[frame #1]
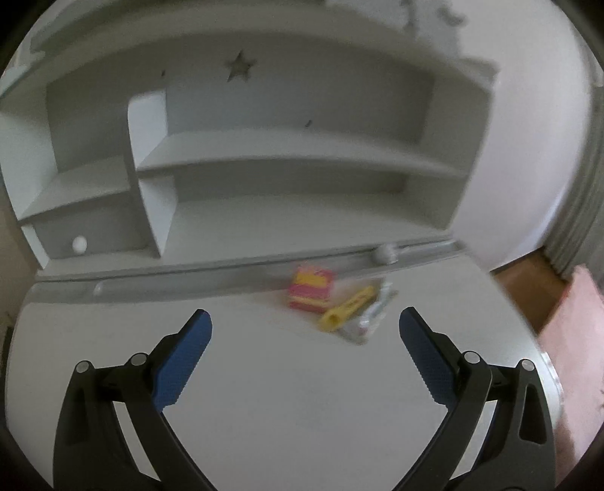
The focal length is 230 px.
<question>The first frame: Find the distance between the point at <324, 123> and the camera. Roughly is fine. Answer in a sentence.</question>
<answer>It's about 14 inches away.</answer>
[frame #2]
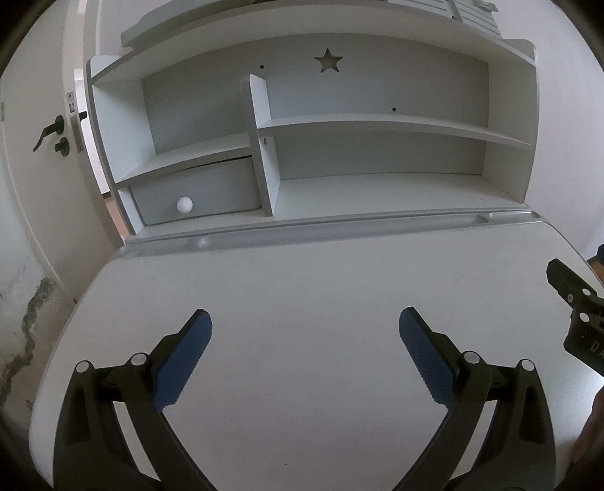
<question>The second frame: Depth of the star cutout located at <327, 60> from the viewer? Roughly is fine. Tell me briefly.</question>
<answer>12 inches, roughly.</answer>
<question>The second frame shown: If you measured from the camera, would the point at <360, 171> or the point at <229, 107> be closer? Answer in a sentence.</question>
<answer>The point at <229, 107> is closer.</answer>
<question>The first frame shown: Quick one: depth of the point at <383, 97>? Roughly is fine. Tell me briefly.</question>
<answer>Estimated at 13 inches.</answer>
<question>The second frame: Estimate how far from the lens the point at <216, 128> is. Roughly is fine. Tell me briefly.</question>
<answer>15 inches, roughly.</answer>
